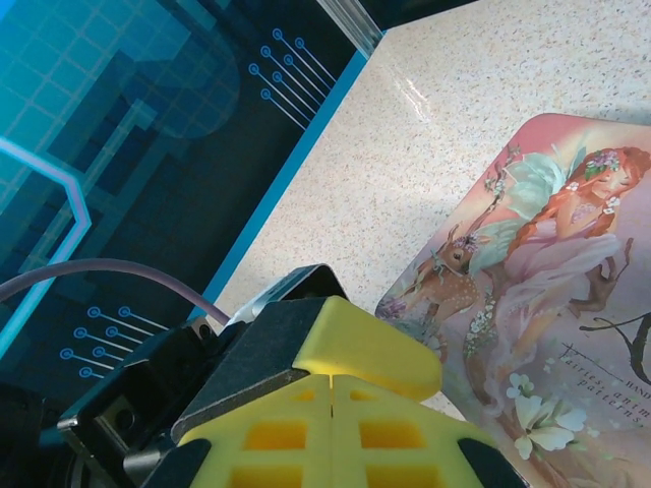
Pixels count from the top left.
1. How far does the point at 368,285 lie from the point of view of this shot in metres? Return JSON.
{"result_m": 0.414}
2. How far does the tin @ 549,295 lie from the point of view of this shot in metres? Return JSON.
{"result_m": 0.200}
3. How far does the point at 299,61 lie from the point of view of this shot in metres? Return JSON.
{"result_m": 0.701}
4. How far does the point at 71,185 lie from the point of view of this shot in metres? Return JSON.
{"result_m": 0.561}
5. How far does the point at 380,380 lie from the point of view of this shot in metres? Return JSON.
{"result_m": 0.098}
6. How far does the point at 172,352 lie from the point of view of this shot in metres? Return JSON.
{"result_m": 0.136}
7. Is the point at 251,63 more remote from the camera than the point at 571,411? Return JSON.
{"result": true}
8. How far is the point at 172,352 to the tin @ 549,295 in metres? Return JSON.
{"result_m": 0.178}
